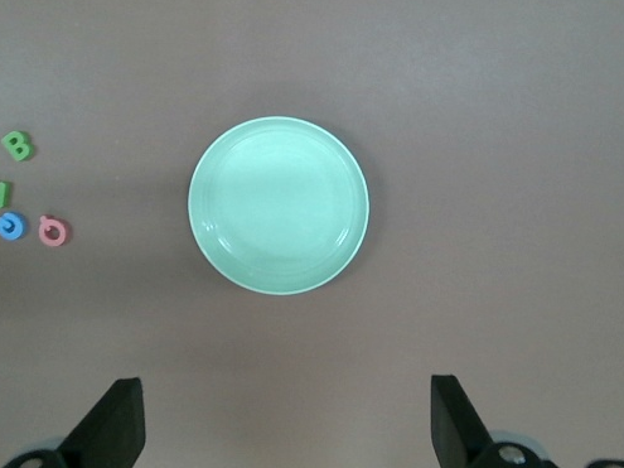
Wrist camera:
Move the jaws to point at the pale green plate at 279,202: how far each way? 0.031 meters to the left / 0.020 meters up
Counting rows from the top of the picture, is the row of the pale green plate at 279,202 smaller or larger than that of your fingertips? smaller
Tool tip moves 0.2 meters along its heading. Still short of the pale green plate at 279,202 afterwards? yes
